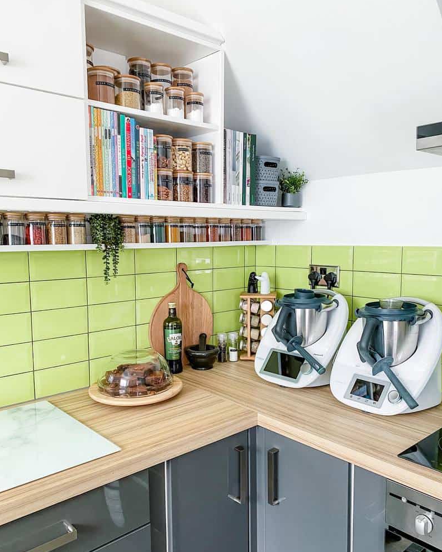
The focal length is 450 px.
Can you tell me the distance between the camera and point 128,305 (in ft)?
6.29

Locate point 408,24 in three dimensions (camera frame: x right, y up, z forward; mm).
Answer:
(551, 738, 1330)

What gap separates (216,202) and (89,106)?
0.59m

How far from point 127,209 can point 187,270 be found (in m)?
0.67

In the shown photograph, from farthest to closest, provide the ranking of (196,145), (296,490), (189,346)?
(189,346) > (196,145) > (296,490)

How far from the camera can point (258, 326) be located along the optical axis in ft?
7.27

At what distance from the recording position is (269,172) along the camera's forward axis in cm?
201

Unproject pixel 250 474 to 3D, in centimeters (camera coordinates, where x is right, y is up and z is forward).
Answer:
(10, -68, 156)

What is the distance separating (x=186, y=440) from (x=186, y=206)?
811 millimetres

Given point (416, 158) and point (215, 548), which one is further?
point (416, 158)

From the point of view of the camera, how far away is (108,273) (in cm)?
184

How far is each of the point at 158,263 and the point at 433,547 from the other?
4.57 feet

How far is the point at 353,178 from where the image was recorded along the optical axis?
80.2 inches

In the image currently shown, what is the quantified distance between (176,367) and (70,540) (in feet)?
3.02

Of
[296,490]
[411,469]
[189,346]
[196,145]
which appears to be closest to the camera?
[411,469]

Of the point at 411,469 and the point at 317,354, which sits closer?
the point at 411,469

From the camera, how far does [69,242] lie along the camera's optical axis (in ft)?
5.12

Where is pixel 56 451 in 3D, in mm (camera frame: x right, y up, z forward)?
(-458, -489, 1265)

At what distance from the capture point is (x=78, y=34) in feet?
4.42

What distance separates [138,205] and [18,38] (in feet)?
1.89

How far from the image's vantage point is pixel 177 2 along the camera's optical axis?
1617 millimetres

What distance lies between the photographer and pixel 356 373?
163cm

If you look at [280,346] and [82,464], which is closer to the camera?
[82,464]
